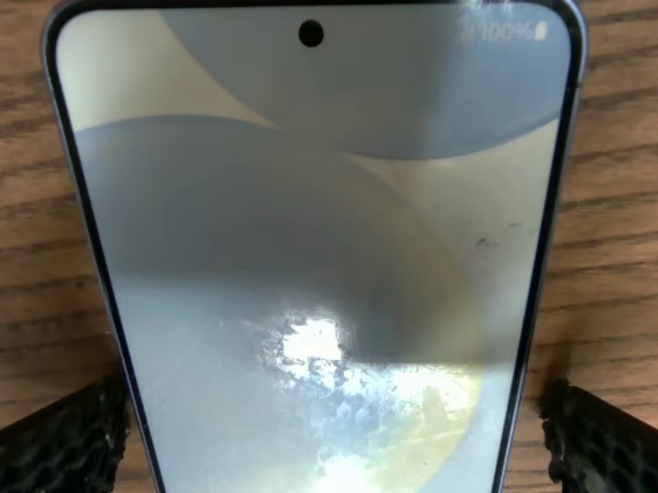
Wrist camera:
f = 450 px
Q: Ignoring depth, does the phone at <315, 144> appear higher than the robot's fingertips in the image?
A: yes
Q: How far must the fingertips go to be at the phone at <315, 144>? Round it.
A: 2 in
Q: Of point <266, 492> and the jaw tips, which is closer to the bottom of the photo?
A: point <266, 492>
